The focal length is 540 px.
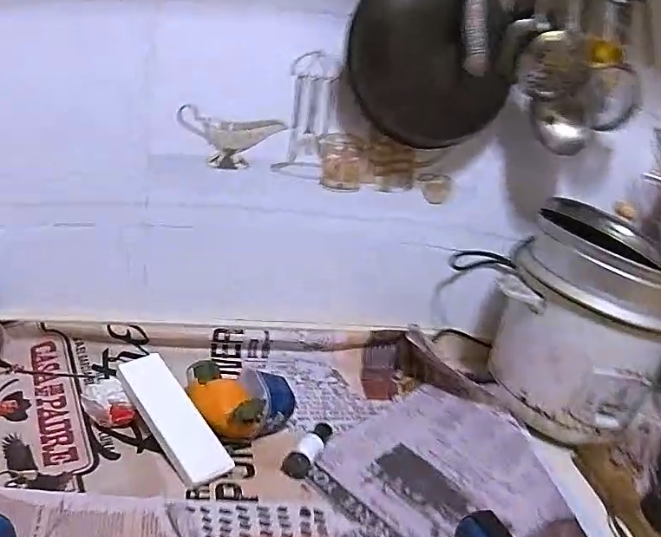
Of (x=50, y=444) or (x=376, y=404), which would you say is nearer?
(x=50, y=444)

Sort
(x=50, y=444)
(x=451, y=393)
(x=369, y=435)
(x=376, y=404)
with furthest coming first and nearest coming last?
1. (x=451, y=393)
2. (x=376, y=404)
3. (x=369, y=435)
4. (x=50, y=444)

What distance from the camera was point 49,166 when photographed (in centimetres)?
58.4

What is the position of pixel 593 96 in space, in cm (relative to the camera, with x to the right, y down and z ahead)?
(37.1, -25.0, 65.5)

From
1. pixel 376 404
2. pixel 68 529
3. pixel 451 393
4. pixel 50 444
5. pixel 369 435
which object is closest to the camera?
pixel 68 529

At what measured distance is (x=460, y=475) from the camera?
0.55 m

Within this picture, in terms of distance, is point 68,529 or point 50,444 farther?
point 50,444

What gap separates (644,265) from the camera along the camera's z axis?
0.55 m

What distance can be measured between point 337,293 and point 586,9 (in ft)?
1.77

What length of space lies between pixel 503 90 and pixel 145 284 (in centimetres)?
53.1

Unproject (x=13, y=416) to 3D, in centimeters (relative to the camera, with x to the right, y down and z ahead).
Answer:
(-34.9, 15.6, 49.9)

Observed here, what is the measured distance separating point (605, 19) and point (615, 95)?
109 mm

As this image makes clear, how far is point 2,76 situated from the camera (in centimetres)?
52.8

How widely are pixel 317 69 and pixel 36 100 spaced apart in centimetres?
33.9

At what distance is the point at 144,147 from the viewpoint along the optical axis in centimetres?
61.1

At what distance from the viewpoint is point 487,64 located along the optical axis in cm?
58.2

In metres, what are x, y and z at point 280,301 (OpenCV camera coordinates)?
(-0.068, 0.045, 0.730)

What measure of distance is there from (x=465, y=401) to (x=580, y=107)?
1.442ft

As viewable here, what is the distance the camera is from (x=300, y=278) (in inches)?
28.52

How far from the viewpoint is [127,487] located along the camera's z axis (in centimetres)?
44.3

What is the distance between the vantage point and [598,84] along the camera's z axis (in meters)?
0.64

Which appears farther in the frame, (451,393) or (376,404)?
(451,393)

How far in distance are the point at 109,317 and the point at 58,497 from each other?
305mm
